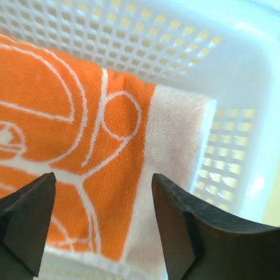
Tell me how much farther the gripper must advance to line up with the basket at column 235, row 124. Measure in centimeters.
Roughly 4.7 centimeters
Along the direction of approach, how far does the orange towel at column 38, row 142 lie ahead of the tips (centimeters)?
Roughly 5.7 centimeters
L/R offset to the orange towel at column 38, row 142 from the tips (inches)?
Left 2.3 inches
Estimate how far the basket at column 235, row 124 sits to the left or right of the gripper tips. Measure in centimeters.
Right 9.7 centimeters
